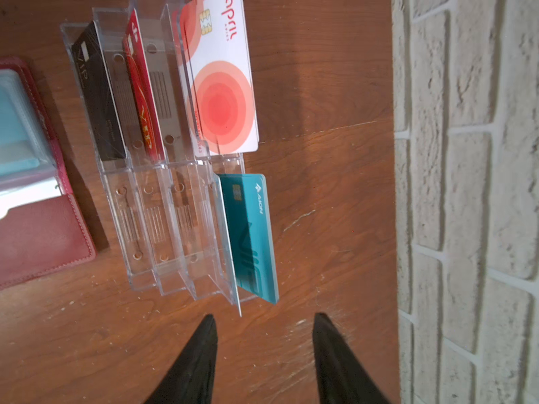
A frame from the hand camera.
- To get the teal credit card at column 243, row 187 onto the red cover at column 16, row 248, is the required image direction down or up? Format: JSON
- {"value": "down"}
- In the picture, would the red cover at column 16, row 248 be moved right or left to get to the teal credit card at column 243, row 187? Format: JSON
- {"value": "right"}
